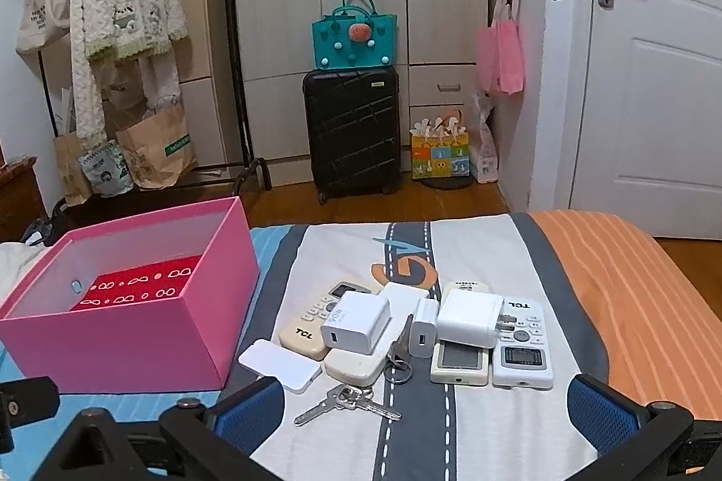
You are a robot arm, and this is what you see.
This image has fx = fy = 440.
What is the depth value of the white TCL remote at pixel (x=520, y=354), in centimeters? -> 37.8 cm
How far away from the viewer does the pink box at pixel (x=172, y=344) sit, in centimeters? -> 32.7 cm
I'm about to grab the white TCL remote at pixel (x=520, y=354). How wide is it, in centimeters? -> 4.8 cm
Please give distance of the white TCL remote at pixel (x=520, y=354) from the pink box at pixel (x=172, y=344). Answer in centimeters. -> 30.3 cm
